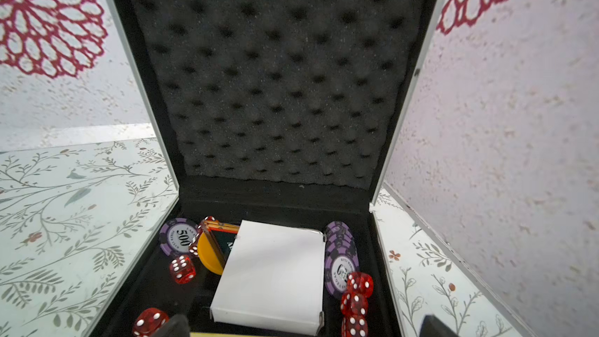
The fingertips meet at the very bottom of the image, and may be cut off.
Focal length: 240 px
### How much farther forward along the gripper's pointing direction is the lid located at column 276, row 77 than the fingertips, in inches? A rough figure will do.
Projected onto the approach axis, the distance from the fingertips to the lid located at column 276, row 77 comes to 6 in.

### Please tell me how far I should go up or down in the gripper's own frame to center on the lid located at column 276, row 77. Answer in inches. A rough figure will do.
The gripper's vertical error to the lid located at column 276, row 77, expressed in its own frame, is 3 in up.

